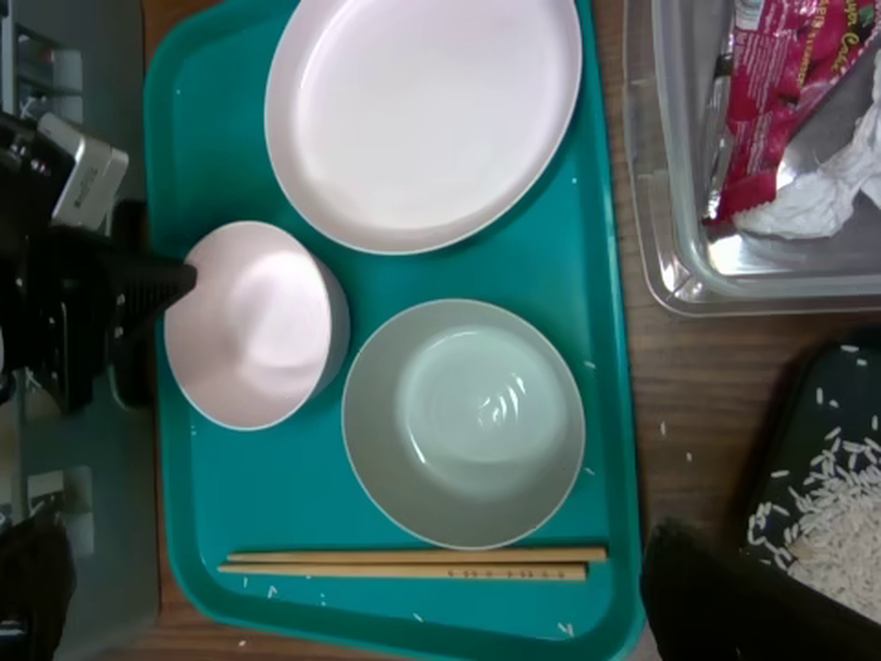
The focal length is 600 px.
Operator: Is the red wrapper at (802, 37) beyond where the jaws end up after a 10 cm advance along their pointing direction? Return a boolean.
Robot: true
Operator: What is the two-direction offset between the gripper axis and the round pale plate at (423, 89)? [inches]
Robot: right by 1.5 in / up by 2.1 in
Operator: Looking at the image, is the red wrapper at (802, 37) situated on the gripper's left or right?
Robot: right
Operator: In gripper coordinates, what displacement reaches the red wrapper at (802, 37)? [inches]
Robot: right by 7.3 in / up by 3.1 in / forward by 8.0 in
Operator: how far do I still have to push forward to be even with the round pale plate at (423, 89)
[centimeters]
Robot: approx. 29.7 cm
